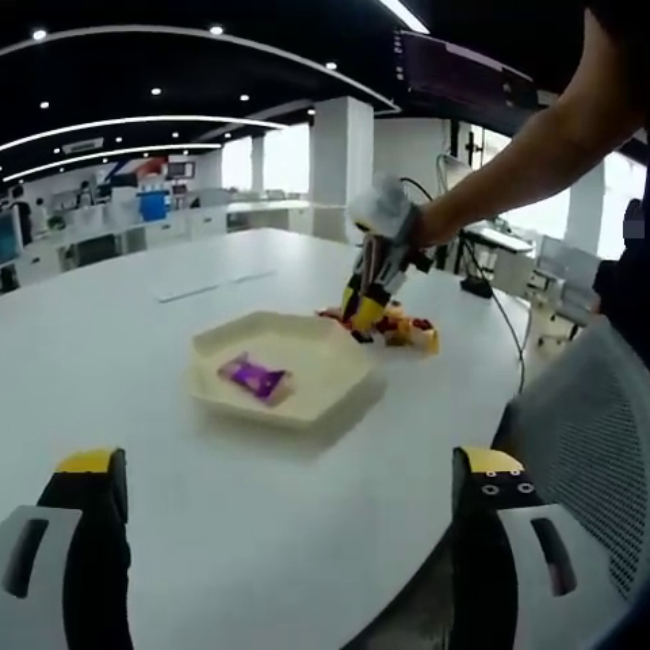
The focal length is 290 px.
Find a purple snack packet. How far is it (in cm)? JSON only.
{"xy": [268, 385], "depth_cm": 29.5}
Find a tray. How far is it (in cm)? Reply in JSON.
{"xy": [310, 345], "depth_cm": 39.1}
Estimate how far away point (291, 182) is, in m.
5.068
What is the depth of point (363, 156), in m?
4.004
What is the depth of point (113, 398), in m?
0.287
